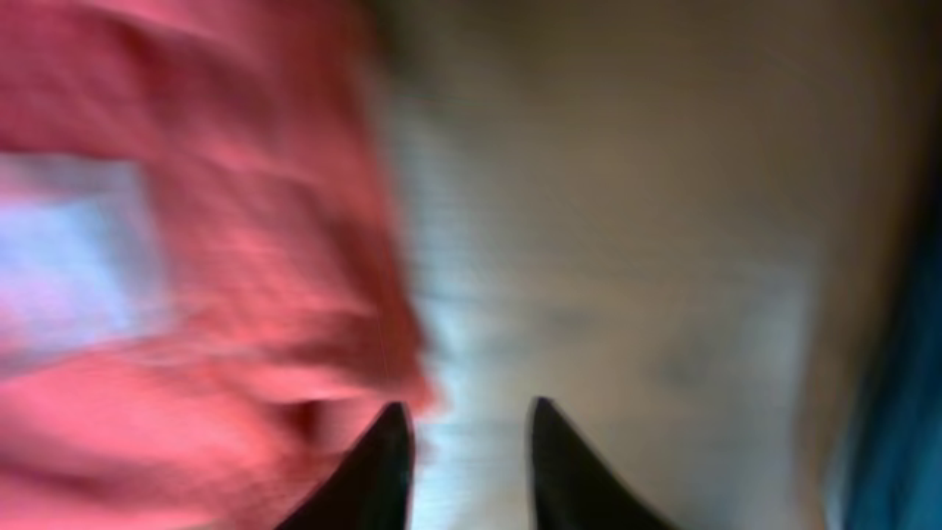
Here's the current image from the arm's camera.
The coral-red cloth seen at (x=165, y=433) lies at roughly 193 mm from the camera.
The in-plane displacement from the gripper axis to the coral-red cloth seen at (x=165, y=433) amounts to 123 mm left and 73 mm down.
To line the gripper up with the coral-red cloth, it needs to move 123 mm left.
